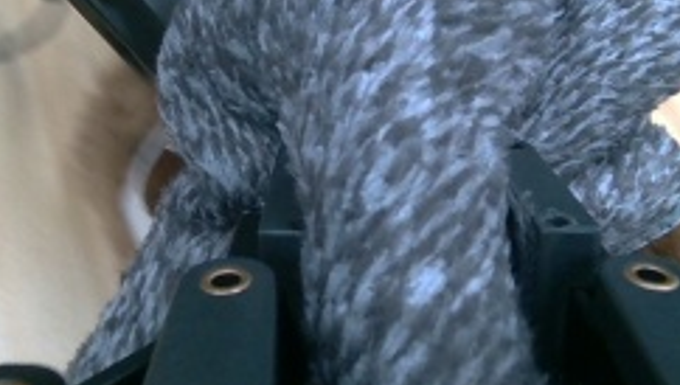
(1) Can you tell how far point (644, 77) is from the camera? Tell me briefly.
Solution: It's roughly 9.7 cm from the lens.
(2) From the camera, how far is point (82, 158)? Tell me briefly.
Solution: Looks like 21.8 cm.
(3) How much distance lies between point (82, 158) and point (265, 26), point to point? Tell me briefly.
Solution: It's about 15.2 cm.
(4) How much distance separates the camera from point (35, 220)? Tell me briefly.
Solution: Around 20.4 cm.
(5) distance point (347, 91) and point (406, 206)
Tell me briefly.
Solution: That's roughly 1.7 cm.
(6) Could you estimate how far point (406, 206) is from the camera? Tell me briefly.
Solution: Close to 7.4 cm.
(7) How far is point (644, 77) from point (580, 43)? Tell me briefly.
Solution: Estimated: 1.2 cm.
